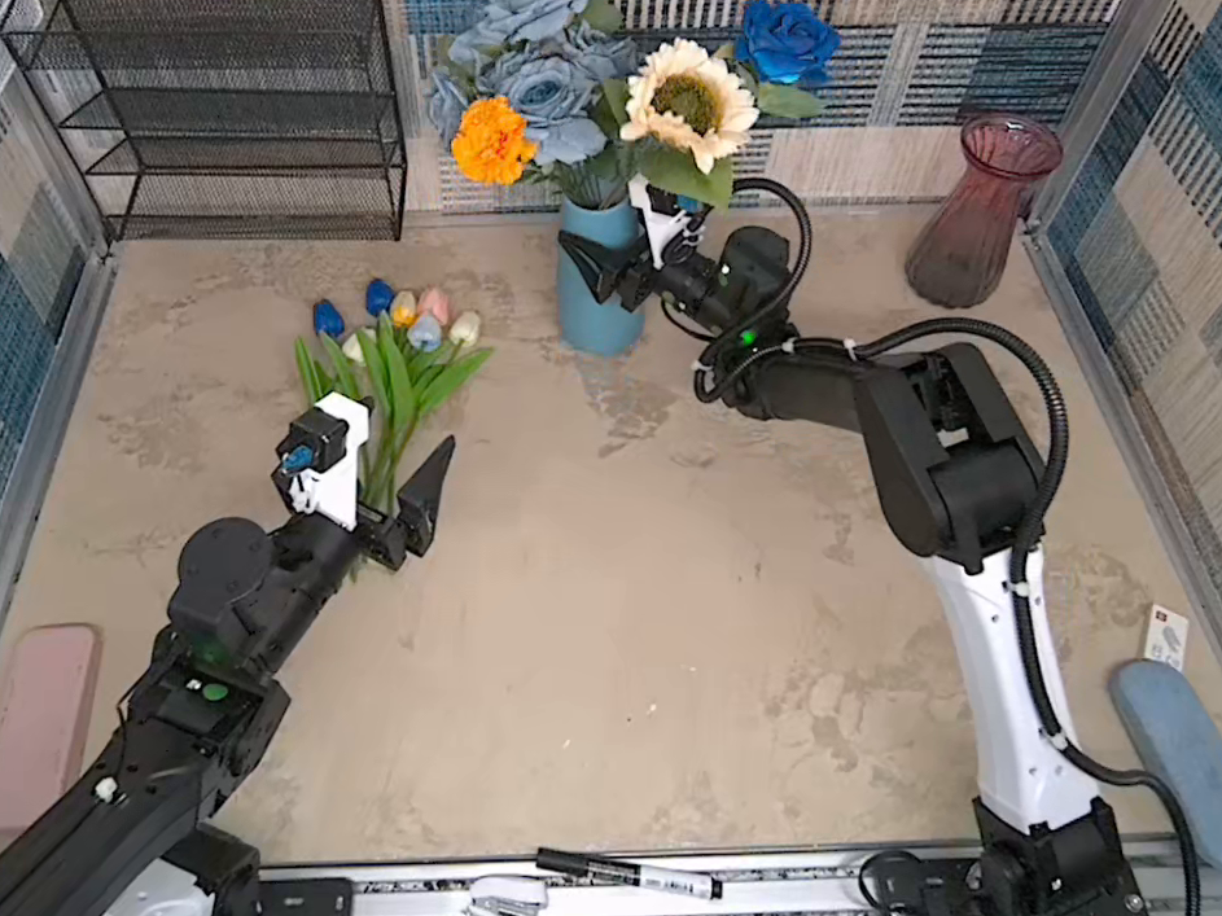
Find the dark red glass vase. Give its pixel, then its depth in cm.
(962, 257), 108.1 cm
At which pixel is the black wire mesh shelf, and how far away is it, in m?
(202, 91), 1.122 m
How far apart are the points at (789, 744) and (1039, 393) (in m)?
0.411
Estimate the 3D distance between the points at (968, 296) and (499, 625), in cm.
65.2
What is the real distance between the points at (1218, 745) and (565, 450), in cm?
61.8
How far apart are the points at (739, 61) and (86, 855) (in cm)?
64.1
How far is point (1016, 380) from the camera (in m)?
1.087
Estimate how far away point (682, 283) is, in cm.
93.2
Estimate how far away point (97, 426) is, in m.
1.047
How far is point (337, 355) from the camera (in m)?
1.064
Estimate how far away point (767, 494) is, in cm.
100.4
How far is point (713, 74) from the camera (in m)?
0.740
